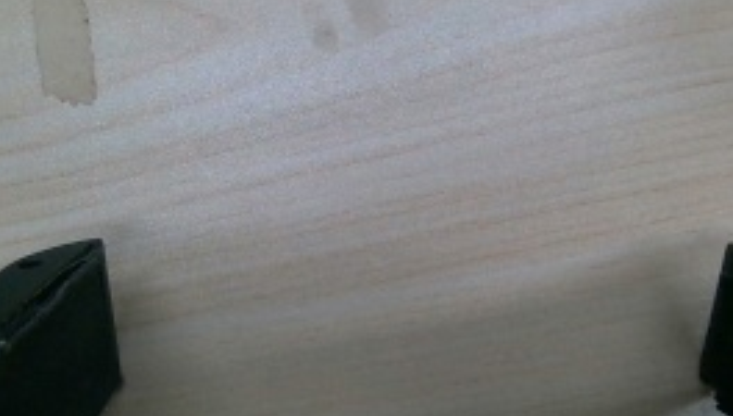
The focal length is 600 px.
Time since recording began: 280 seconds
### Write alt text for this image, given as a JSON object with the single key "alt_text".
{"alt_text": "Close view of a pale wood-grain surface with a dark gripper finger at each side and a beige strip in the upper left."}

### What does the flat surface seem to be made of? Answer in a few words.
Light wood or wood-effect laminate

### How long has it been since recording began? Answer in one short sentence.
It has been 280 seconds since recording began.

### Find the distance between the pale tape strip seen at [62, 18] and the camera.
10.5 cm

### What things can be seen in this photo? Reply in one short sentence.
Two dark gripper fingers are at the lower edges, above a pale wood-grain surface with a beige strip and some faint marks near the top.

